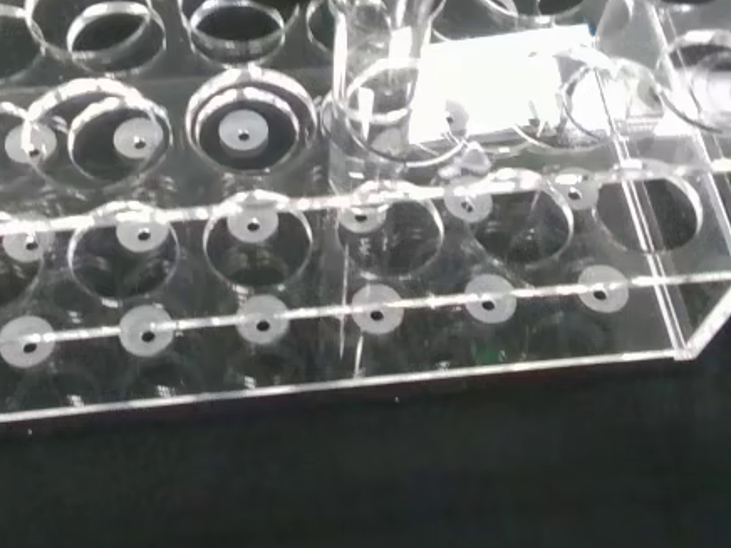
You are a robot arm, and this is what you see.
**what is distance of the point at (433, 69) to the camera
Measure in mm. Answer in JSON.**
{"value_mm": 163}

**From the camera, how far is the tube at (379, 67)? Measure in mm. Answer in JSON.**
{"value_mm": 163}

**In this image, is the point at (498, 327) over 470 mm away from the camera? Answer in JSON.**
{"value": false}

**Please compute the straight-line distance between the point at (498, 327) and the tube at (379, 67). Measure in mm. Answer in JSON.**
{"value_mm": 74}

